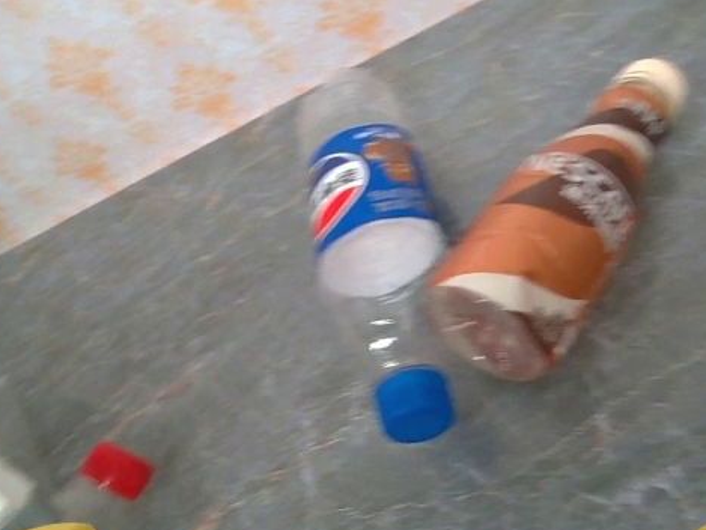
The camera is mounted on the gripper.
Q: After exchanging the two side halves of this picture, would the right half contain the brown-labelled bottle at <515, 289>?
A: no
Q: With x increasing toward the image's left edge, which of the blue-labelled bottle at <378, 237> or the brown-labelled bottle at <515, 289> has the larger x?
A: the blue-labelled bottle
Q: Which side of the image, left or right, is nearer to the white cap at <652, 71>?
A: right
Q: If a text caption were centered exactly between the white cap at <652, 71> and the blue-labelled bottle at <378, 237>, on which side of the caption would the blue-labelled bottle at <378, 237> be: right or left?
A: left
